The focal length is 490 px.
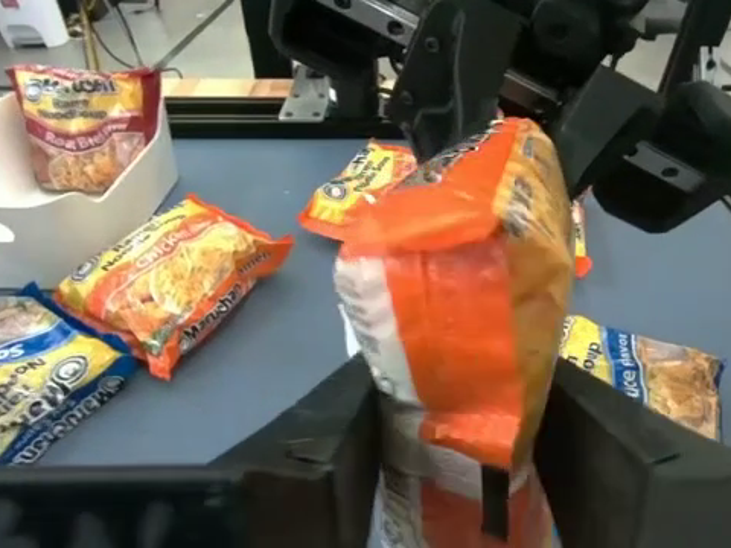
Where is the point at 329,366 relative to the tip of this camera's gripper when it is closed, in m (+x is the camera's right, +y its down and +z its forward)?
(-0.043, 0.040, 0.216)

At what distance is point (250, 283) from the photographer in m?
0.368

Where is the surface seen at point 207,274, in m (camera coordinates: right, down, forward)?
(-0.105, 0.001, 0.341)

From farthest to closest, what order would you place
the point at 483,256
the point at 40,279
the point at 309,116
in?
the point at 309,116, the point at 40,279, the point at 483,256

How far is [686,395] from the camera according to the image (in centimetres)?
25.6

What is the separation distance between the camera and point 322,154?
536mm

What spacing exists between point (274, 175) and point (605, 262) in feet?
1.058

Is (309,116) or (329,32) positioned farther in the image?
(309,116)

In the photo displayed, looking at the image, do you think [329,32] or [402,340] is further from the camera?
[329,32]

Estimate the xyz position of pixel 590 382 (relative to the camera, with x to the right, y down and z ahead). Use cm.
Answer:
(3.8, 1.9, 8.0)

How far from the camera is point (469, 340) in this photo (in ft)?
0.227

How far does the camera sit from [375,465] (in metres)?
0.086

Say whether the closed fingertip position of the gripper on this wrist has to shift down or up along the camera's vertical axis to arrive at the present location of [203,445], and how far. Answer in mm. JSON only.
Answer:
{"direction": "down", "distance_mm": 77}

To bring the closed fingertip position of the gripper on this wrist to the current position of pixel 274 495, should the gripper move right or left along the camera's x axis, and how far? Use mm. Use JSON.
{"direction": "left", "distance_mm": 28}

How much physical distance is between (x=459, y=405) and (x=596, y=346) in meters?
0.248

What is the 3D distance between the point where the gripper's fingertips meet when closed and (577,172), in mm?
83

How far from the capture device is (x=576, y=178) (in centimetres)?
15.1

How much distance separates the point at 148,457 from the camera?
283 mm

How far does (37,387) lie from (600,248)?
408 millimetres

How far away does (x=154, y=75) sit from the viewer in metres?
0.452

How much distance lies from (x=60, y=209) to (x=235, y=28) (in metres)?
3.723

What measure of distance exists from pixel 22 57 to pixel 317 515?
13.399 feet

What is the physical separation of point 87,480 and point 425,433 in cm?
5.2

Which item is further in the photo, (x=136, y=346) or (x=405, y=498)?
(x=136, y=346)

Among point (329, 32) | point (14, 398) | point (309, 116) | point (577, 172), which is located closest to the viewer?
point (577, 172)

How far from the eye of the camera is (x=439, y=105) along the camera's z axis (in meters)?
0.174

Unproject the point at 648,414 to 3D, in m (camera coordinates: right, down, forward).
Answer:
(0.041, 0.021, 0.068)
